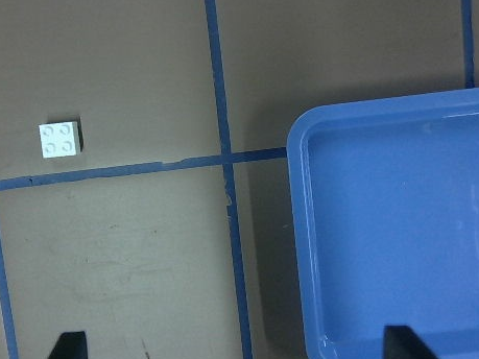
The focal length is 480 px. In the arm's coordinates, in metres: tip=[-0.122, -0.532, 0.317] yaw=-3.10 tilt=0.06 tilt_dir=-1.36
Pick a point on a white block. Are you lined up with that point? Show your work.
White block: at (60, 138)
Going straight down, the gripper lands at: (212, 204)
Error right in the picture: about -0.143 m
Error up in the picture: about 0.070 m
Picture right, in the arm's axes = (cos(yaw), sin(yaw)) = (cos(-3.10), sin(-3.10)) = (-0.999, -0.042)
Picture up, in the arm's axes = (-sin(yaw), cos(yaw)) = (0.042, -0.999)
Move = error right * picture right + error up * picture up = -0.143 * (-0.999, -0.042) + 0.070 * (0.042, -0.999) = (0.146, -0.064) m
Target = tip + move = (-0.122, -0.532) + (0.146, -0.064) = (0.024, -0.596) m
Length of the move = sqrt(0.146^2 + (-0.064)^2) = 0.159 m
Lined up (within 0.02 m)? 0.159 >= 0.02, so no
